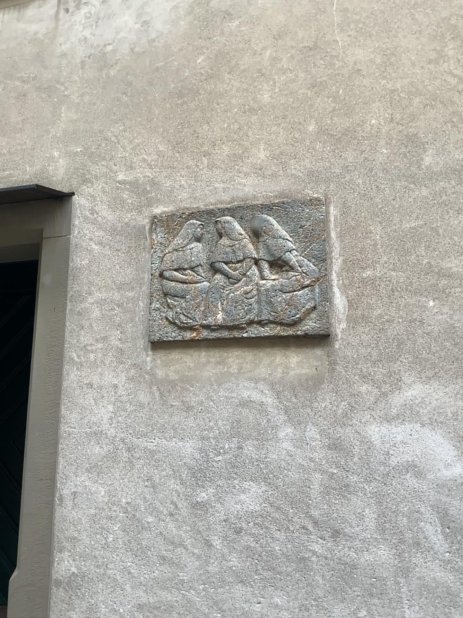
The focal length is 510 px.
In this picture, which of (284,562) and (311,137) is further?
(311,137)

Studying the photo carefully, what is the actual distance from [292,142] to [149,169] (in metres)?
0.67

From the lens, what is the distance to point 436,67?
2.15m

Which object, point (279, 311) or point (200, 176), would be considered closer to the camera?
point (279, 311)

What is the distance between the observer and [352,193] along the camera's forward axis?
7.03ft

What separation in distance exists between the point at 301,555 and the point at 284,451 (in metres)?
0.37

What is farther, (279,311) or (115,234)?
(115,234)

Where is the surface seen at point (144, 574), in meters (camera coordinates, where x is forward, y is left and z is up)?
(2.03, 0.34, -1.08)

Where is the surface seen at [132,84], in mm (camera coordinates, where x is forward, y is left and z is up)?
(2545, 485, 1078)

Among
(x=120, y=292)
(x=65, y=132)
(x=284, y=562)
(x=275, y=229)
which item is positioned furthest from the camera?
(x=65, y=132)

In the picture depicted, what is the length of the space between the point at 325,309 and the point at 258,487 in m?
0.75

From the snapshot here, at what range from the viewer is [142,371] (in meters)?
2.22

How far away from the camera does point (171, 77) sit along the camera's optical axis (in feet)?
8.18

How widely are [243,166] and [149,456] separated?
1.32 m

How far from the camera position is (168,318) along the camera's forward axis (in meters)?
2.21

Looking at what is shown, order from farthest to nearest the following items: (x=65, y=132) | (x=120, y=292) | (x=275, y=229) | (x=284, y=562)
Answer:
(x=65, y=132) > (x=120, y=292) > (x=275, y=229) > (x=284, y=562)

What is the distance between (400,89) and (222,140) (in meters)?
0.80

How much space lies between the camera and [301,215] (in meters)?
2.16

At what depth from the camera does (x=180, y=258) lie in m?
2.25

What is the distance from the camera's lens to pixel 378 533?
73.0 inches

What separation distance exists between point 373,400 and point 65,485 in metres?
1.34

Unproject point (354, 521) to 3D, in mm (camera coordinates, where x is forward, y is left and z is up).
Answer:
(1882, -454, -802)

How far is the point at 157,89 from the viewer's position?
2502 mm
